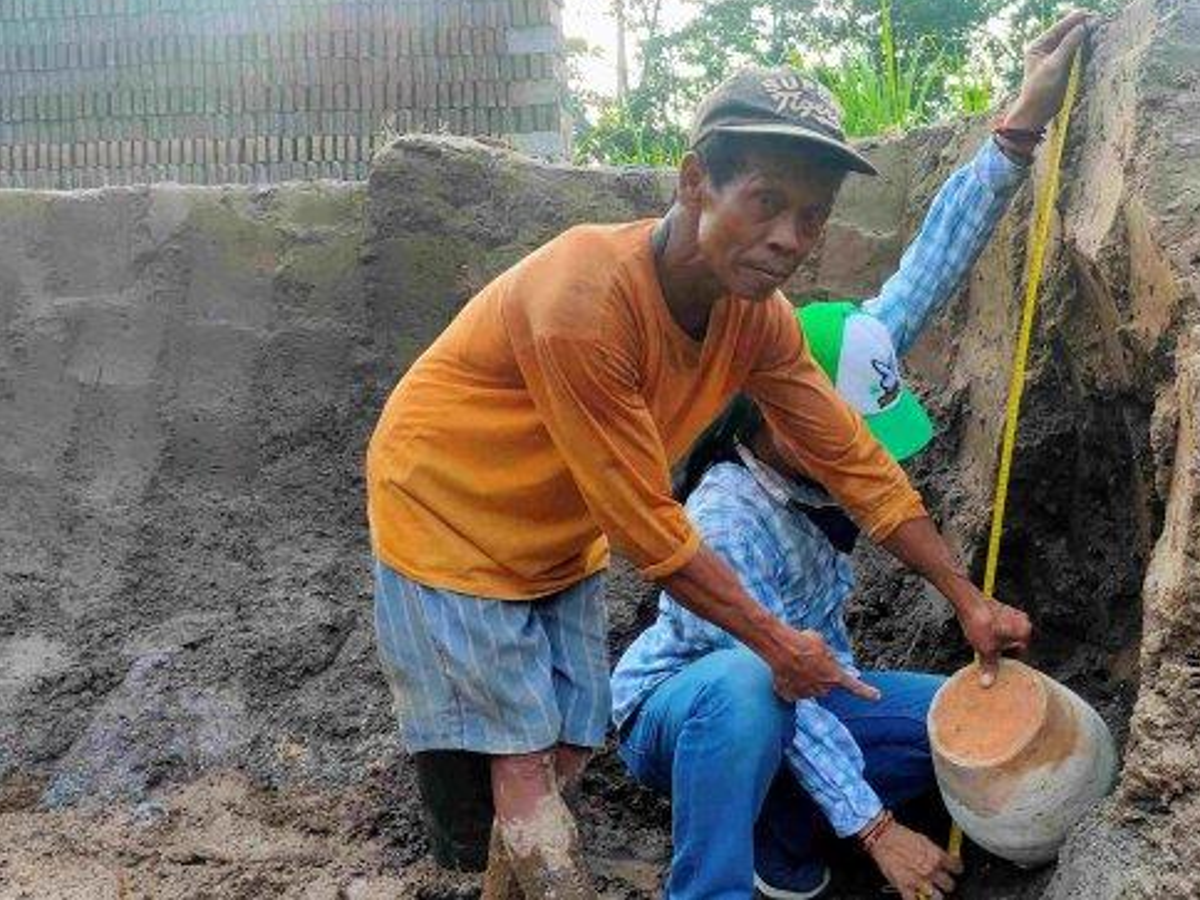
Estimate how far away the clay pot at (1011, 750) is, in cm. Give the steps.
Opposite edges: (1021, 661), (1021, 866)
Physical span ≈ 31.4 cm
Span in pixels = 866 - 661 = 205 px
Focal length ≈ 1470 px
Distance = focal length · physical span / span in pixels = 1470 · 31.4 / 205 = 225.2 cm
